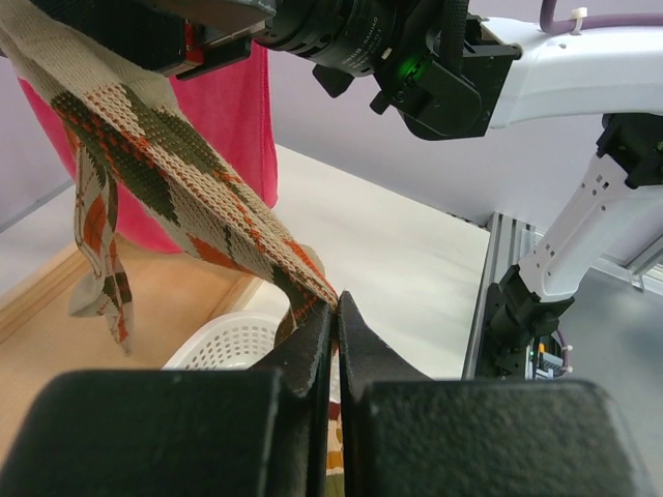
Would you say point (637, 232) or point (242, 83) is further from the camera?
point (637, 232)

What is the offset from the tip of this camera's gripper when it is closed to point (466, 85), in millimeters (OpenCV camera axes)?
(76, -113, 83)

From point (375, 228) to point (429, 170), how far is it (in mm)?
202

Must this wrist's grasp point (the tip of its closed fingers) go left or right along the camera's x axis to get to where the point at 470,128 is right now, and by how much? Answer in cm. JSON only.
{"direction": "right", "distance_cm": 8.8}

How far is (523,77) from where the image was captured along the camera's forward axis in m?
0.257

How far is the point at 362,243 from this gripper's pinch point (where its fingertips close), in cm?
57.9

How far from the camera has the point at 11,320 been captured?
0.486 m

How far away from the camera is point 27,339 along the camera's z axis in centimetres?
49.6

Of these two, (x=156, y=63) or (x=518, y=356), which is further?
(x=518, y=356)

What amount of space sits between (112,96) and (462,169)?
78.3 centimetres

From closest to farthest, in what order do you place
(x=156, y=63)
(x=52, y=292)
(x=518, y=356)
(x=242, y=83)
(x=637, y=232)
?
(x=156, y=63)
(x=242, y=83)
(x=52, y=292)
(x=518, y=356)
(x=637, y=232)

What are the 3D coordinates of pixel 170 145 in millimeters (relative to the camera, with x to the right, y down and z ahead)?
(-54, -34, 130)

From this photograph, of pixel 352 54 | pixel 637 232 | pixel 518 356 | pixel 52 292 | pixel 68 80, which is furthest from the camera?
pixel 637 232

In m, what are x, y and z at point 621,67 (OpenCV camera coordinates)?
(0.195, -0.125, 0.276)

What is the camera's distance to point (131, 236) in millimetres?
560

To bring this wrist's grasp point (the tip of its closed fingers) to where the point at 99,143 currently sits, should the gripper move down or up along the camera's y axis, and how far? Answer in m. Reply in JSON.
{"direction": "up", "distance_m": 0.053}

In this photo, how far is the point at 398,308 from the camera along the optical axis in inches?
25.42

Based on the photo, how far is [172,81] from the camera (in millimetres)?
402

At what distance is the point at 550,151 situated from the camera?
74.3 cm

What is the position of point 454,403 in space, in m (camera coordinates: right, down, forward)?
(0.010, 0.013, 0.033)

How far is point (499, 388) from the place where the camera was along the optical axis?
0.034m

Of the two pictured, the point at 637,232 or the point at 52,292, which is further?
the point at 637,232

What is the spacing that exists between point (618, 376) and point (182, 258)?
2.327 feet

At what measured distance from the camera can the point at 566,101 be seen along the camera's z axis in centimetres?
28.5

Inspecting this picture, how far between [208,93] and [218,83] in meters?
0.015

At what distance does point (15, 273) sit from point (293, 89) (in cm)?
58.4

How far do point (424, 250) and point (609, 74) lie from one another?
1.594 feet
